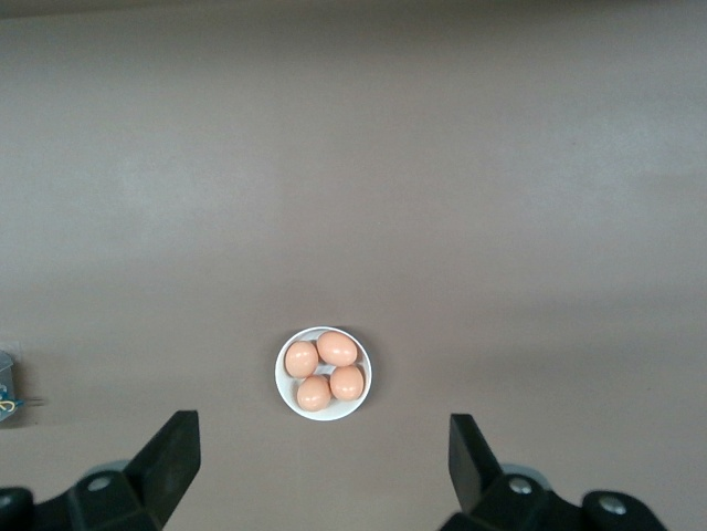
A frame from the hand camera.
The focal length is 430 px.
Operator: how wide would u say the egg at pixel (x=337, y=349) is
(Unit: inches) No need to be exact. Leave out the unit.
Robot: 2
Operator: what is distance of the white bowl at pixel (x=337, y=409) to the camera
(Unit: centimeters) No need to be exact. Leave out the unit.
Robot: 53
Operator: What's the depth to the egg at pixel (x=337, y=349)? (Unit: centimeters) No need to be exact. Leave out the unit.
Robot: 52
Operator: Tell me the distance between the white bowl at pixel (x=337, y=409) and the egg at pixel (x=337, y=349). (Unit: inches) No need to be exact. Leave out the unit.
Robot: 3
